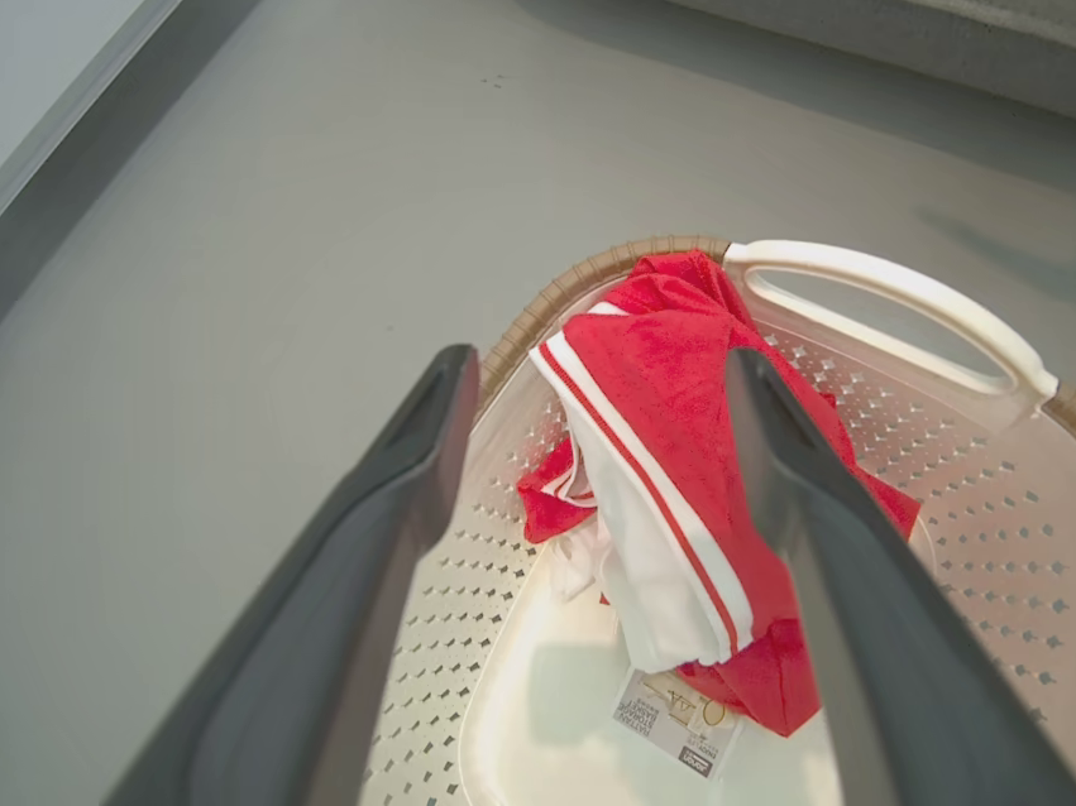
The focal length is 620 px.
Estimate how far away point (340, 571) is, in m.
0.065
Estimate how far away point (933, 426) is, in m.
0.248
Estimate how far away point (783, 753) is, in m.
0.291
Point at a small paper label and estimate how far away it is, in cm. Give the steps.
Location: (679, 723)
Opposite edges: (624, 686), (726, 749)
Apparent span = √((726 − 624)² + (749 − 686)²) = 120 px
Physical span ≈ 5.7 cm
Distance = focal length × physical span / apparent span = 620 × 5.7 / 120 = 29.4 cm
